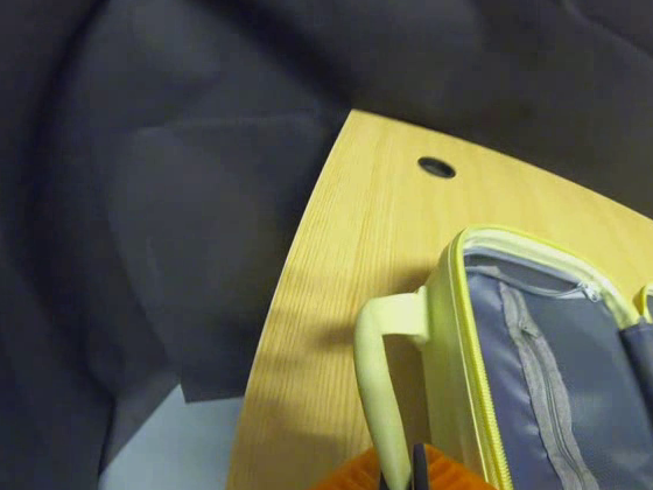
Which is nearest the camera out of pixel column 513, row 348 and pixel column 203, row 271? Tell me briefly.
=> Pixel column 513, row 348 is closer.
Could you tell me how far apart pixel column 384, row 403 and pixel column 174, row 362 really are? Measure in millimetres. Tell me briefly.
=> Around 909 millimeters, point to point.
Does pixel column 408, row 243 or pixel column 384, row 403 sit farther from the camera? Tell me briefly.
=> Pixel column 408, row 243 is more distant.
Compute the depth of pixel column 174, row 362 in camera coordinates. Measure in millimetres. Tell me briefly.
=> Pixel column 174, row 362 sits about 873 millimeters away.
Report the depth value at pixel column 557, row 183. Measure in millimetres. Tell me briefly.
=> The depth is 545 millimeters.
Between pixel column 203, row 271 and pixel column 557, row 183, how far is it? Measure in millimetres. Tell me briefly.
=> It comes to 690 millimeters.
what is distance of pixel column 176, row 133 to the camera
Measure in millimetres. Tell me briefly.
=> Around 562 millimeters.
